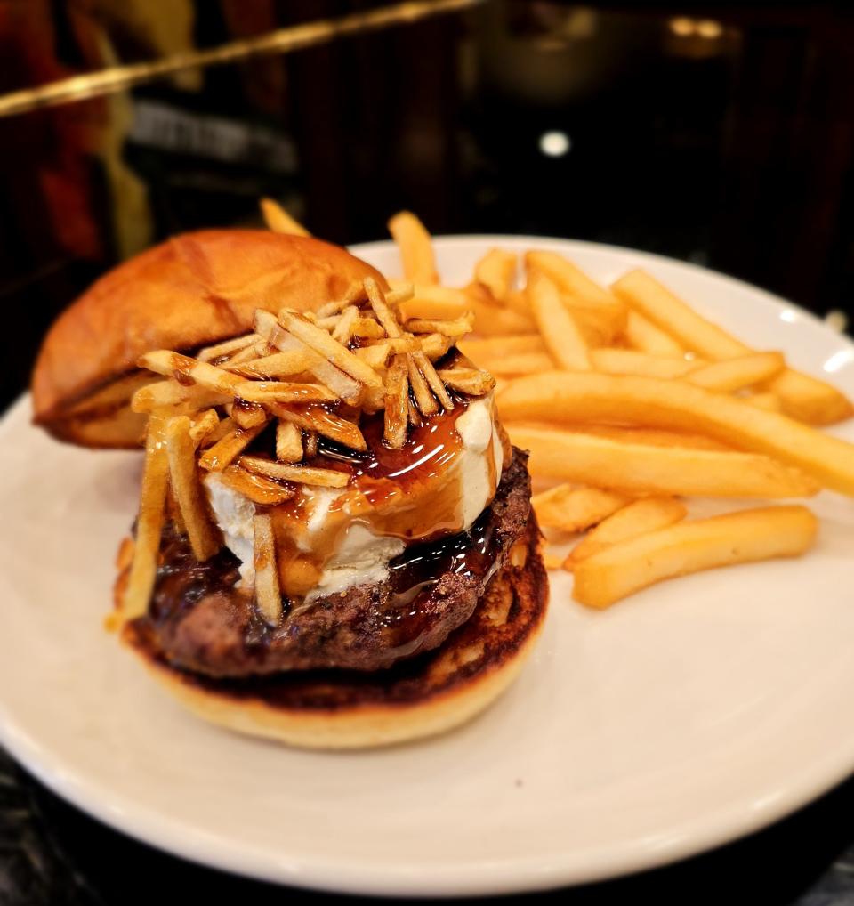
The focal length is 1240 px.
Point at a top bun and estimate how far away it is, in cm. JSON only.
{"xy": [173, 319], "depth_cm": 35.0}
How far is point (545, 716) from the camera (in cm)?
32.8
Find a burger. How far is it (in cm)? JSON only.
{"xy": [301, 491], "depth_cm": 28.9}
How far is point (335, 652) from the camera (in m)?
0.30
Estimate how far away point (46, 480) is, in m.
0.41
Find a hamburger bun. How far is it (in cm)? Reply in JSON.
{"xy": [388, 690], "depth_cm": 30.9}
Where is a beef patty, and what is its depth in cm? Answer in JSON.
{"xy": [337, 618], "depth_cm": 29.6}
